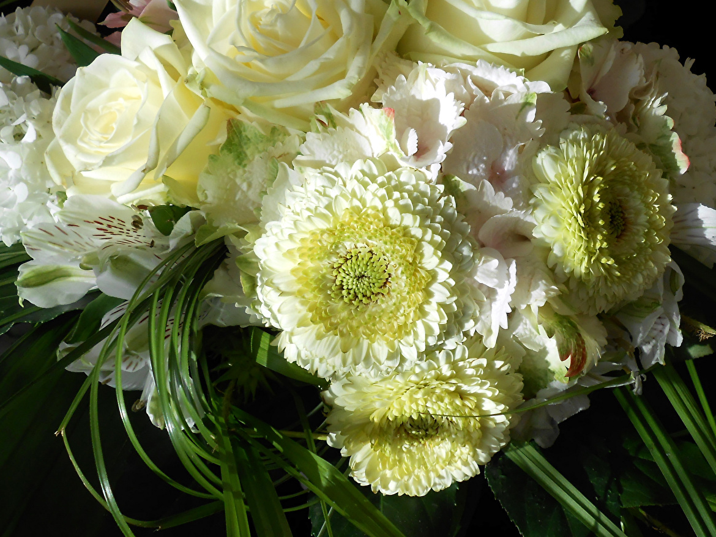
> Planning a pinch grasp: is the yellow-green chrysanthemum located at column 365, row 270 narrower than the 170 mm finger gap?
Yes.
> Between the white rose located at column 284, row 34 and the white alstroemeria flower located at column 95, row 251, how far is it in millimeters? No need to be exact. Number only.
110
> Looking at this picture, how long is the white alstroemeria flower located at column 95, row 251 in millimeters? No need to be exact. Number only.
72
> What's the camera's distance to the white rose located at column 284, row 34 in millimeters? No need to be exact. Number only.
283
